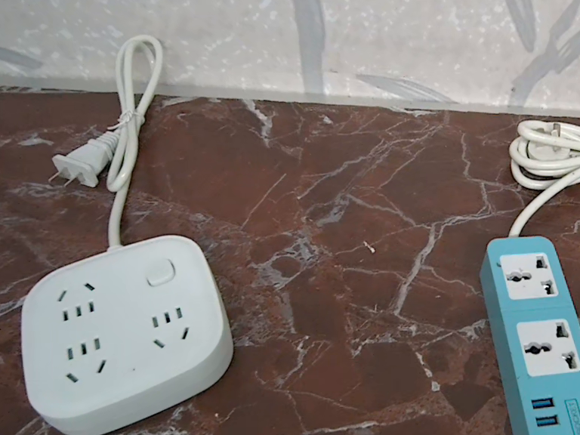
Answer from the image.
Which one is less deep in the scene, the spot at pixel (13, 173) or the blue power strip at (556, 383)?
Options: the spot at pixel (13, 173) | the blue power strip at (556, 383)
the blue power strip at (556, 383)
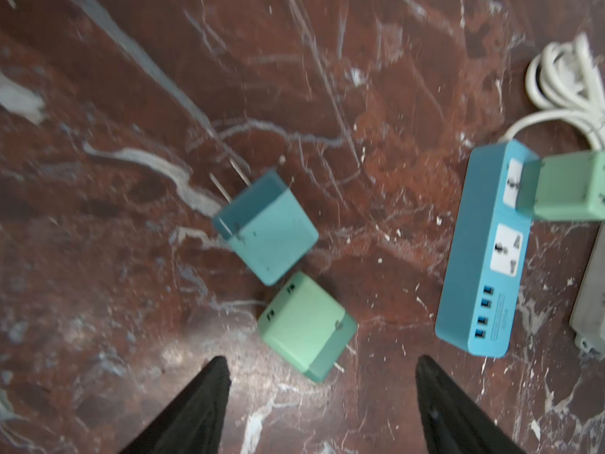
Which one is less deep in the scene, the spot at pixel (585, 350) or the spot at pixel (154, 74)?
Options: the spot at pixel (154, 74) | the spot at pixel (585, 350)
the spot at pixel (154, 74)
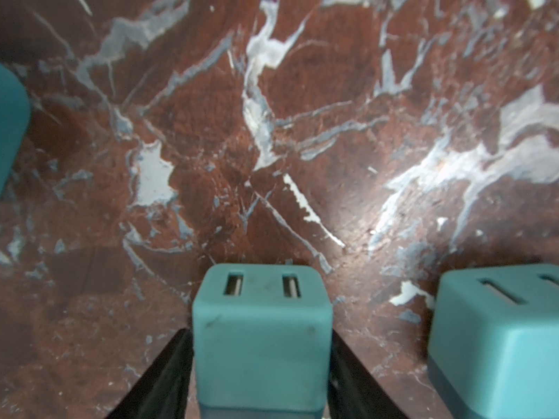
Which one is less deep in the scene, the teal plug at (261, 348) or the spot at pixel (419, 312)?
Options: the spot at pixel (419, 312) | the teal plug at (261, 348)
the teal plug at (261, 348)
